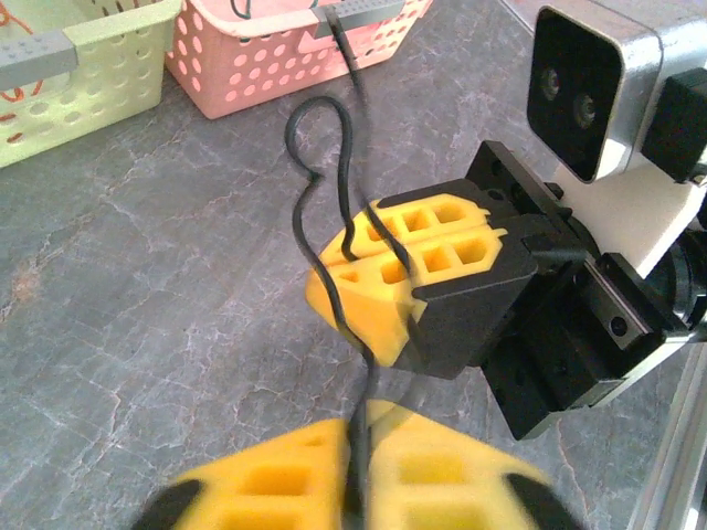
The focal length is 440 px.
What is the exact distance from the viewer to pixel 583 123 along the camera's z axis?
12.1 centimetres

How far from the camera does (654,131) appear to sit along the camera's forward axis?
11.2 centimetres

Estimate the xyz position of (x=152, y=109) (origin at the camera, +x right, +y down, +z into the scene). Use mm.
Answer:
(-128, -103, 284)

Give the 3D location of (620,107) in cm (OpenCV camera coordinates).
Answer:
(6.8, -4.0, 10.8)

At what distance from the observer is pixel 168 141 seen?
0.916 ft

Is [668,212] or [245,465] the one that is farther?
[668,212]

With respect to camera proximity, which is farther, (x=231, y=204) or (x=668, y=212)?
(x=231, y=204)

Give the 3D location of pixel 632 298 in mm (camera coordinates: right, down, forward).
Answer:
(87, 10, 132)

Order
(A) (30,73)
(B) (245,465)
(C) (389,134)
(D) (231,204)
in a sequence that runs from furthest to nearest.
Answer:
(C) (389,134) → (D) (231,204) → (A) (30,73) → (B) (245,465)

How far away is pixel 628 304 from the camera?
0.131m

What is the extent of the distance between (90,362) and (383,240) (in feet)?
0.546

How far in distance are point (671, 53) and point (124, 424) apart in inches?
9.83

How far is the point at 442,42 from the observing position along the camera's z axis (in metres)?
0.438

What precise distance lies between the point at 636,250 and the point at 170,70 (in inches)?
11.47

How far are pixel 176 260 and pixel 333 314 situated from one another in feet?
0.472

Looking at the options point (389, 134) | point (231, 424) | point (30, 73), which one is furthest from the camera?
point (389, 134)

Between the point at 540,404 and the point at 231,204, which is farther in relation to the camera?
the point at 231,204

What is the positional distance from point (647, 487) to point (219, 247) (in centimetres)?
34.3

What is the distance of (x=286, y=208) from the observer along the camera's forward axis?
293 millimetres

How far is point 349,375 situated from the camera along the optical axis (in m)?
0.263

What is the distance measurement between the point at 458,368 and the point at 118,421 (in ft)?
0.542

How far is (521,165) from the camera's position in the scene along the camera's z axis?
0.562ft

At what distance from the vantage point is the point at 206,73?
259mm
